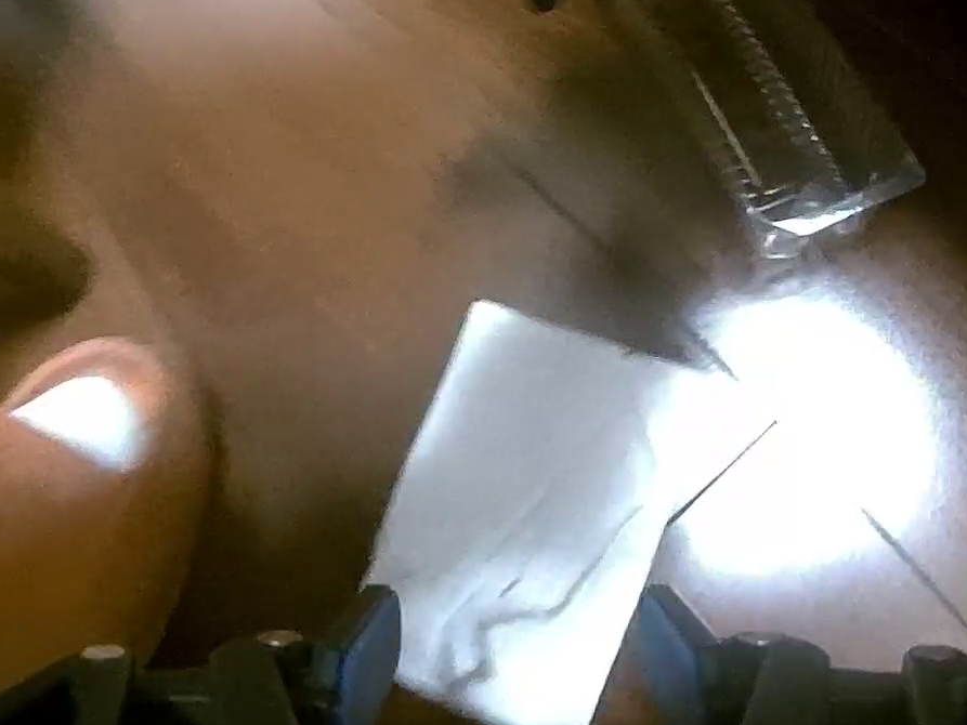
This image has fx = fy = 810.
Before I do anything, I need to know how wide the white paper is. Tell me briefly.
3.6 inches or so.
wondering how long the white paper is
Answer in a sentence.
I make the white paper about 5.3 inches.
